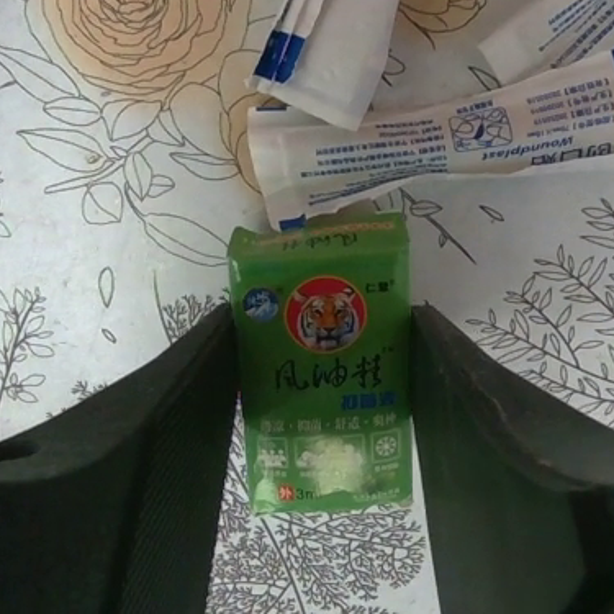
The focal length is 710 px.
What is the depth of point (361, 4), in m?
0.125
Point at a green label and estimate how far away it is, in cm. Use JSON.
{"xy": [318, 277], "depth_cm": 13.0}
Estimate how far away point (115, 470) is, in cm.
6.7
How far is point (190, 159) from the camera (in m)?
0.143
